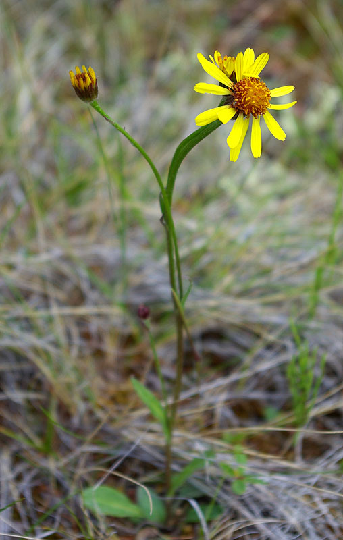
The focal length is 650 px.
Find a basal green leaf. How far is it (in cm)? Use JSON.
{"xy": [110, 503], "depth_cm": 24.5}
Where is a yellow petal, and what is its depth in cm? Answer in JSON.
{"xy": [239, 146], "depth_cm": 20.3}
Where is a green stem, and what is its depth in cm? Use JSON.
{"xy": [159, 182], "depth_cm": 20.4}
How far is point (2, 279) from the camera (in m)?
0.327
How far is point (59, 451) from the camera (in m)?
0.281
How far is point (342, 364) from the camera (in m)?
0.308
